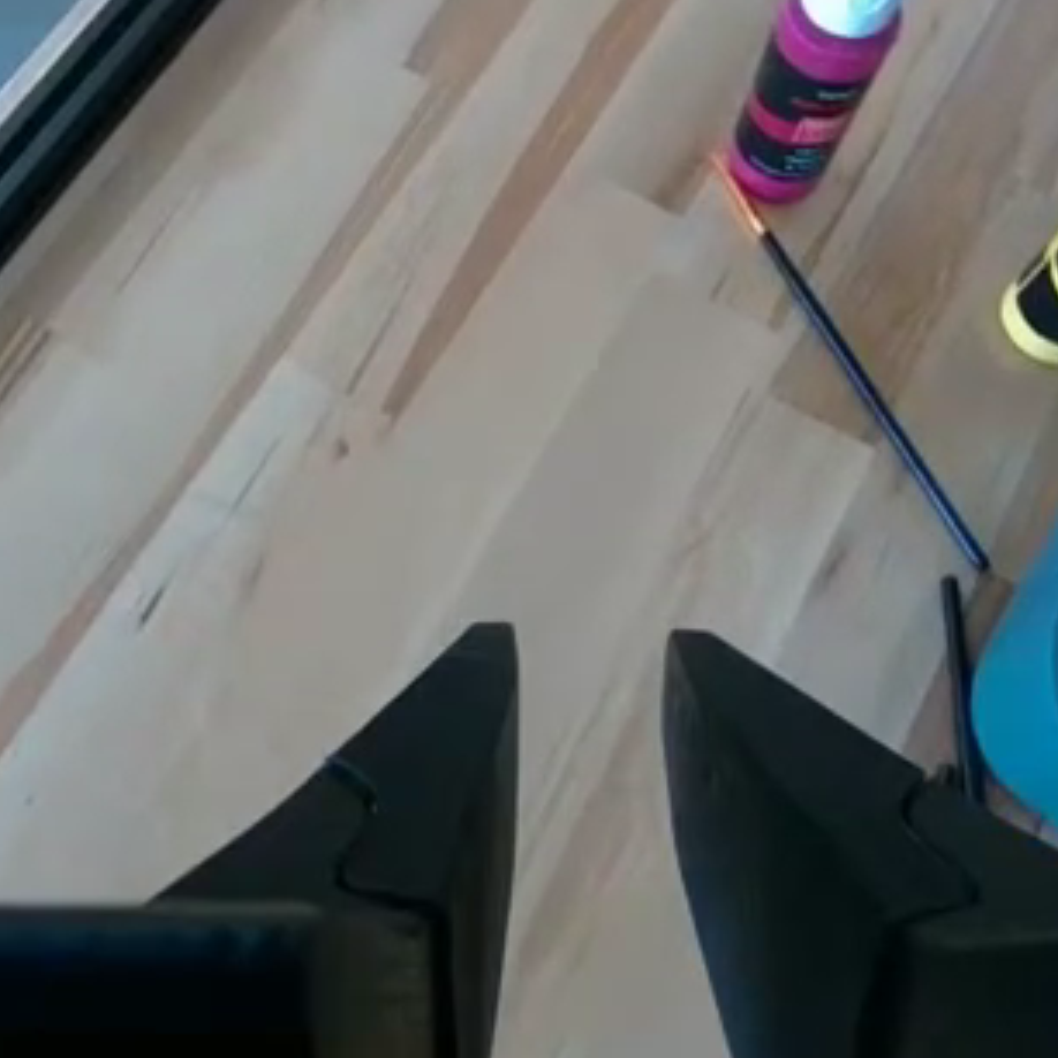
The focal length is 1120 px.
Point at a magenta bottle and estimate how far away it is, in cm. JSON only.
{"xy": [838, 29], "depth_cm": 30.4}
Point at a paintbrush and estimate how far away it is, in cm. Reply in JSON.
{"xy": [752, 219], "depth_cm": 37.4}
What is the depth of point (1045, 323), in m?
0.346
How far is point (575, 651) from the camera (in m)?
0.329
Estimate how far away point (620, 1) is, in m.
0.404
